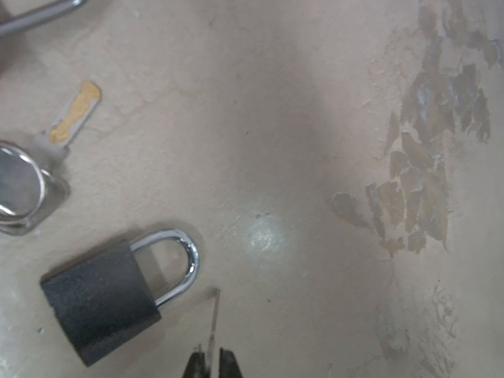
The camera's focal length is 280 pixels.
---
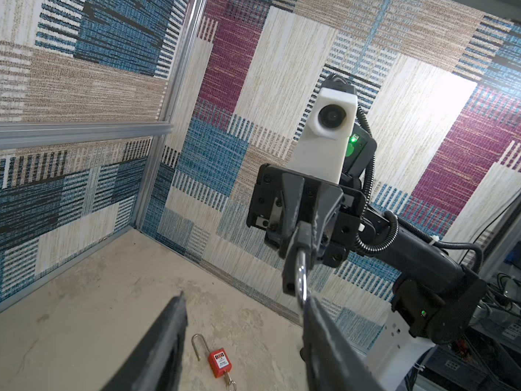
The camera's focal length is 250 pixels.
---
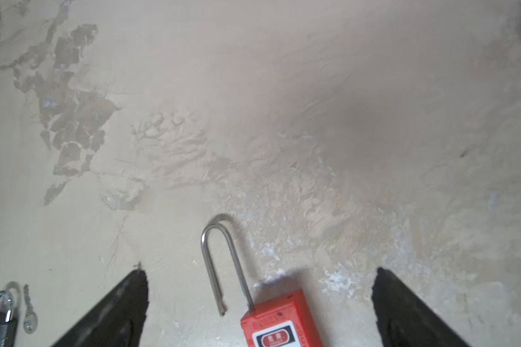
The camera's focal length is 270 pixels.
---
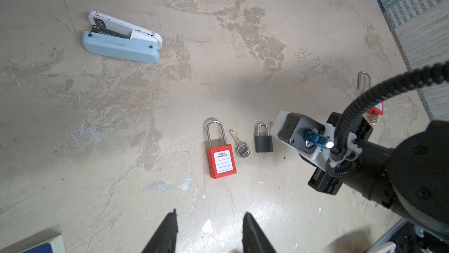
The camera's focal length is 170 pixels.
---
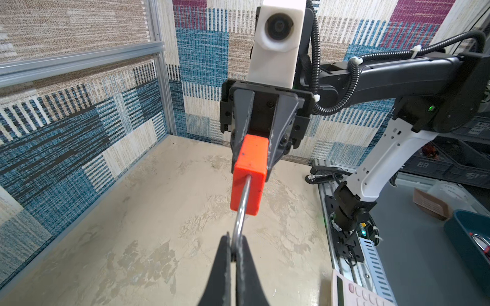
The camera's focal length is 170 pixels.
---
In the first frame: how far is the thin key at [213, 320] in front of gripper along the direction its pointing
0.029 m
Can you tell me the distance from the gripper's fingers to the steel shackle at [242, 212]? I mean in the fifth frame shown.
0.019 m
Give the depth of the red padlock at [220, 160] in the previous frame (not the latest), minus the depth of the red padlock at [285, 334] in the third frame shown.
0.107 m
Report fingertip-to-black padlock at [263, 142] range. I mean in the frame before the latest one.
0.232 m
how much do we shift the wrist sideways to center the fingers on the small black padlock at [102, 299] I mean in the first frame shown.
left 0.035 m
